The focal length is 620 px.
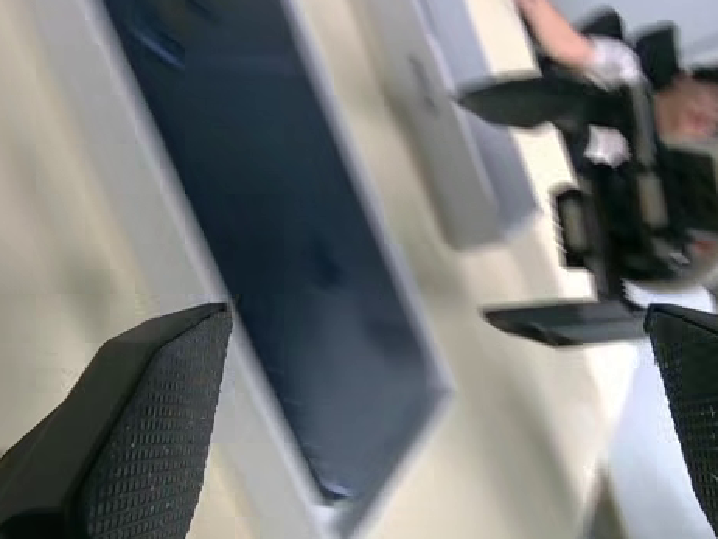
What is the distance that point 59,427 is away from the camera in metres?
0.064

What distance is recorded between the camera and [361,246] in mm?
222

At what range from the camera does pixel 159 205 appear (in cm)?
14.9

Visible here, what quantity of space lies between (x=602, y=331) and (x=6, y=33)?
203 millimetres

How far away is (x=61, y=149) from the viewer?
0.473ft

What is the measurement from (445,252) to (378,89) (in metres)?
0.089

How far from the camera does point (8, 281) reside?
127mm

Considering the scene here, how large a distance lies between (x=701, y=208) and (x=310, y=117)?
146mm

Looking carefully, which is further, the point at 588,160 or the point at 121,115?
the point at 588,160

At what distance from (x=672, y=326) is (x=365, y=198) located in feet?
0.514

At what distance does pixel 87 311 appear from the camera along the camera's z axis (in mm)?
139

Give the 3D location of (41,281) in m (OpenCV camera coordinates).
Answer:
(-0.067, 0.003, 0.132)

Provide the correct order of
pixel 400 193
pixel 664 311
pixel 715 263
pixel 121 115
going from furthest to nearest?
pixel 400 193 > pixel 715 263 > pixel 121 115 > pixel 664 311

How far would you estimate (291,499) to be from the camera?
0.507ft

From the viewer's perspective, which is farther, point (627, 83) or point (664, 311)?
point (627, 83)

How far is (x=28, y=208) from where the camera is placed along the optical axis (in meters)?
0.135

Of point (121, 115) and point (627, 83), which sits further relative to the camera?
point (627, 83)

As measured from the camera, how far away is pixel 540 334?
0.216 metres

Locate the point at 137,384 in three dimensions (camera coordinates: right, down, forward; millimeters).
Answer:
(-25, 13, 69)

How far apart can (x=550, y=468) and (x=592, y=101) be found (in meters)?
0.208

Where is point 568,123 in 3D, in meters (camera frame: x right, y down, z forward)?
(0.086, -0.060, 0.249)

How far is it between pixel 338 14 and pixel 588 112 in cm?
12.9

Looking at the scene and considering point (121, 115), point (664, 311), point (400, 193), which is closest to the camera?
point (664, 311)
